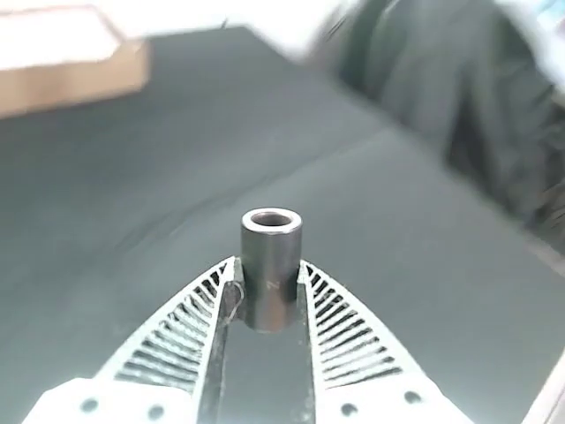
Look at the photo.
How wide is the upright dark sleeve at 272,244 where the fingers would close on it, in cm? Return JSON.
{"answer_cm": 1.8}
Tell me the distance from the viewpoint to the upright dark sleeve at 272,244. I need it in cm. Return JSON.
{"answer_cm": 12.2}
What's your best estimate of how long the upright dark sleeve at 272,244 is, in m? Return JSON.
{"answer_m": 0.041}
